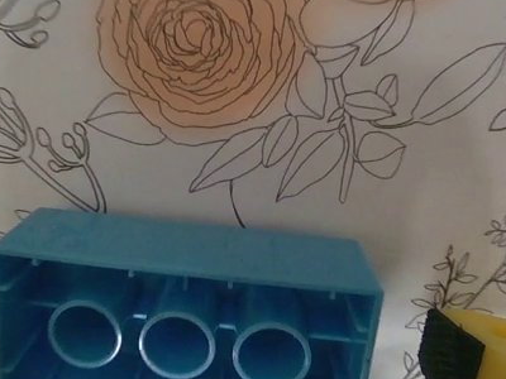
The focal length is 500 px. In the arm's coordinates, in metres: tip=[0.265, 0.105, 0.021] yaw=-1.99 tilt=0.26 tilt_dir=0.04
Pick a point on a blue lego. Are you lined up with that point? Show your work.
Blue lego: at (192, 330)
Going straight down, the gripper lands at: (212, 335)
Error right in the picture ≈ -0.004 m
Error up in the picture ≈ 0.002 m
Picture right, in the arm's axes = (cos(yaw), sin(yaw)) = (cos(-1.99), sin(-1.99)) = (-0.407, -0.913)
Picture up, in the arm's axes = (-sin(yaw), cos(yaw)) = (0.913, -0.407)
Move = error right × picture right + error up × picture up = -0.004 × (-0.407, -0.913) + 0.002 × (0.913, -0.407) = (0.003, 0.003) m
Target = tip + move = (0.265, 0.105) + (0.003, 0.003) = (0.268, 0.108) m
Length of the move = √(0.003² + 0.003²) = 0.004 m
Lined up (within 0.02 m)? 0.004 < 0.02, so yes
